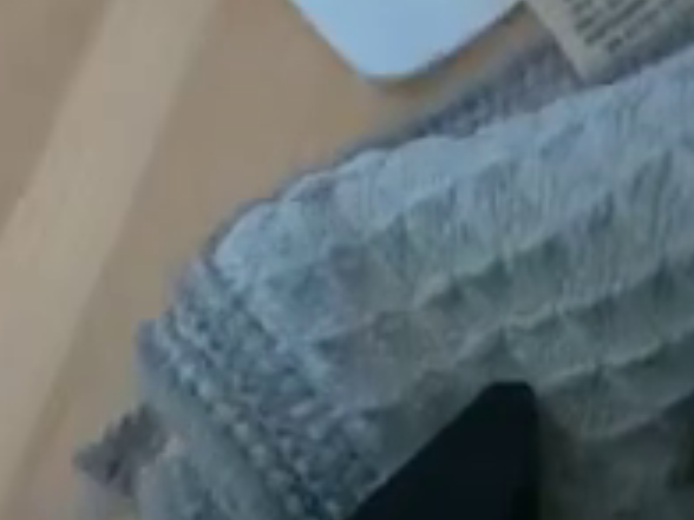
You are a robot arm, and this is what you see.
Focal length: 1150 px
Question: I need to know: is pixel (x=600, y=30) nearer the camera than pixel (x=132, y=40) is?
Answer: yes

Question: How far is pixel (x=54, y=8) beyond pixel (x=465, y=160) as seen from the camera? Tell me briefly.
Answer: Seen from the camera, pixel (x=54, y=8) lies further off than pixel (x=465, y=160) by about 1.4 inches.

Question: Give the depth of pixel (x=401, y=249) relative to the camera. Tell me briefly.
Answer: In this image, the depth of pixel (x=401, y=249) is roughly 4.2 inches.

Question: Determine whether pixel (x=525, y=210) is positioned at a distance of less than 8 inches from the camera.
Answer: yes

